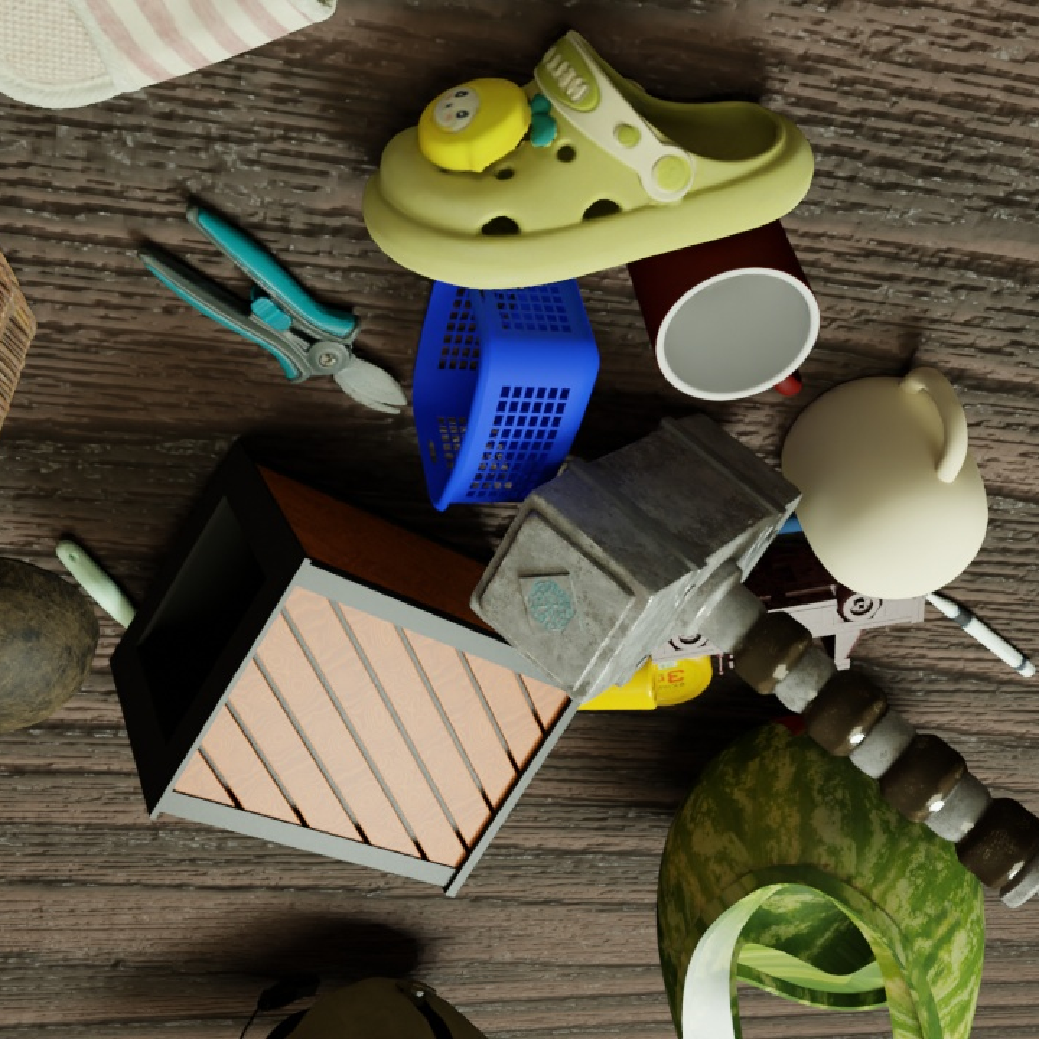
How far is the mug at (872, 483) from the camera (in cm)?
70.9
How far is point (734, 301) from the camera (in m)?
0.57
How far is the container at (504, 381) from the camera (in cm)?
61.5
